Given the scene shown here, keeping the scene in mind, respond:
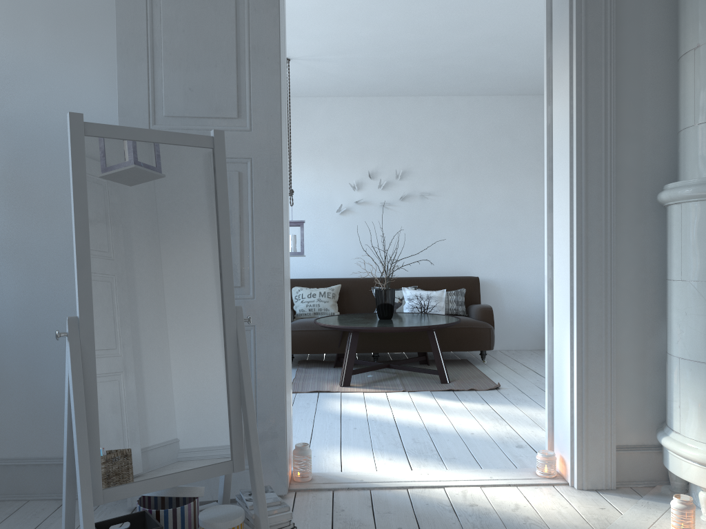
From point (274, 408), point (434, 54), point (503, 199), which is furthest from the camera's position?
point (503, 199)

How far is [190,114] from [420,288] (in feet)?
13.9

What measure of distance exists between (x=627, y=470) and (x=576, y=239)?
108 centimetres

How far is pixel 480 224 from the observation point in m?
6.74

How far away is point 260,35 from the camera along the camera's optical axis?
2.60 m

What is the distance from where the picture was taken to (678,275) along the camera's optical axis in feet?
8.17

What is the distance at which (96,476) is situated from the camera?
175cm

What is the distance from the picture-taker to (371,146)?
21.9ft

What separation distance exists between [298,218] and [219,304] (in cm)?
473

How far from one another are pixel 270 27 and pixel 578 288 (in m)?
1.76

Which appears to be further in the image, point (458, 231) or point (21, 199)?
point (458, 231)

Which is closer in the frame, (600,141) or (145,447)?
(145,447)

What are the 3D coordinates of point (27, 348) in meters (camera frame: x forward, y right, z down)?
(2.73, -1.45, 0.32)

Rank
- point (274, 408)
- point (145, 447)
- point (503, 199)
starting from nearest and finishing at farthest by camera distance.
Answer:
point (145, 447) < point (274, 408) < point (503, 199)

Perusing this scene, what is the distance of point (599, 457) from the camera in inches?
108

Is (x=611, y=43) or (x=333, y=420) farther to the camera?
(x=333, y=420)

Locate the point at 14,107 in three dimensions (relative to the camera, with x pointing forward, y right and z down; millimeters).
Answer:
(2692, -1489, -740)

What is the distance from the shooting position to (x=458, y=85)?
6305 millimetres

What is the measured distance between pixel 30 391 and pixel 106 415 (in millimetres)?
1194

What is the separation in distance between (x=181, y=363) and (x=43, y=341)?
3.79 ft

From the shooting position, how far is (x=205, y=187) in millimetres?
2026

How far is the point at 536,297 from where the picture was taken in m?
6.78

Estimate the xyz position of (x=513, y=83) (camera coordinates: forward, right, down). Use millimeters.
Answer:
(6234, 1635, -1967)
